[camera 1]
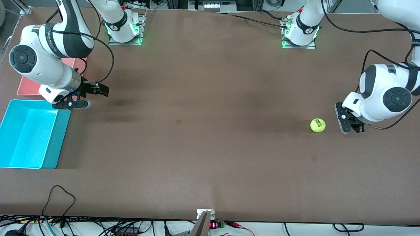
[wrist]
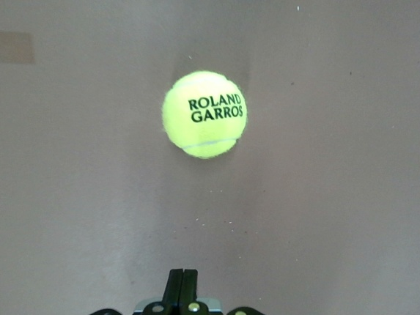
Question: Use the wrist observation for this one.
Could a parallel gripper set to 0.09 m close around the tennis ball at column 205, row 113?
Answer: Yes.

